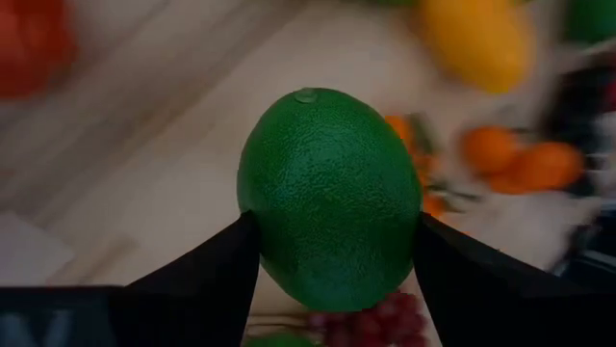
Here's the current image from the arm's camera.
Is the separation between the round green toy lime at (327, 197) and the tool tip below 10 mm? No.
